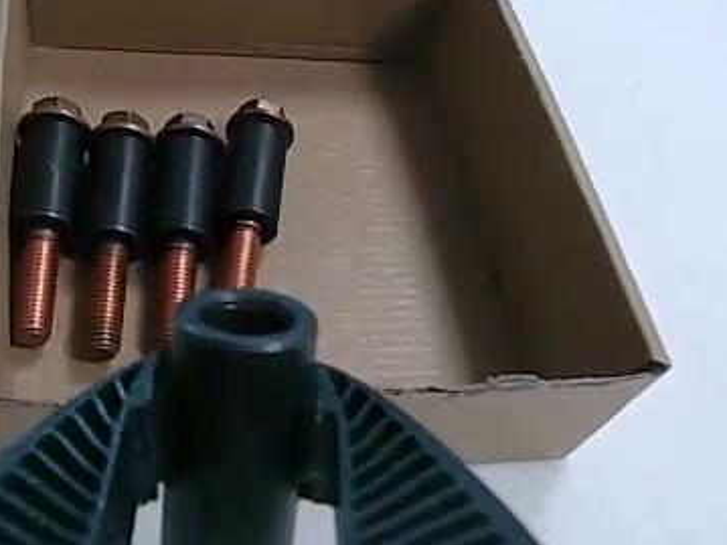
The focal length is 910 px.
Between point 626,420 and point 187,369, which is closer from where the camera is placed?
point 187,369

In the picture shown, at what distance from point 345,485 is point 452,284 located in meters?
0.170

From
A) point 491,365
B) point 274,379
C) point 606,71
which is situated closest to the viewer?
point 274,379

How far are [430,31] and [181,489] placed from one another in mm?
218

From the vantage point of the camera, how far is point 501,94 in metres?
0.275

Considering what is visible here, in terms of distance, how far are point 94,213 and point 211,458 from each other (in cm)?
12.7

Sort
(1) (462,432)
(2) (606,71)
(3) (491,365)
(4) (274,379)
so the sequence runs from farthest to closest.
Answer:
(2) (606,71) > (3) (491,365) > (1) (462,432) > (4) (274,379)

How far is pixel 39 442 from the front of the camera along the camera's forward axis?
4.28 inches

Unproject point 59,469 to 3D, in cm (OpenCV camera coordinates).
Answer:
(-3.5, 2.3, 10.4)

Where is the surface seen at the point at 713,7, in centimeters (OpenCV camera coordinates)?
(14.6, -11.1, 39.7)

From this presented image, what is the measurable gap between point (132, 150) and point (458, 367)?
0.108 m

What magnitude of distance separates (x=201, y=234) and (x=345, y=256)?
0.156ft

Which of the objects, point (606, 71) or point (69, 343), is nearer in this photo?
point (69, 343)

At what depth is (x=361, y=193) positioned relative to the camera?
0.283 meters

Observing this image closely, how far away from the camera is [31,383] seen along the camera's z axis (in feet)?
0.715

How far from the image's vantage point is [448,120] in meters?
0.304

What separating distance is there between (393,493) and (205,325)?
0.136 ft

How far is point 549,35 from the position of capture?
358 millimetres

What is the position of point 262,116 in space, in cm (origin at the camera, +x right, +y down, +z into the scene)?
(-2.9, -4.6, 26.4)

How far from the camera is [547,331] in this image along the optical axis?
0.252m

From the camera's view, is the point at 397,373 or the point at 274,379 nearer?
the point at 274,379

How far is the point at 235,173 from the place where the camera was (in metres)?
0.254

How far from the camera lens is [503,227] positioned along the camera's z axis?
0.897ft
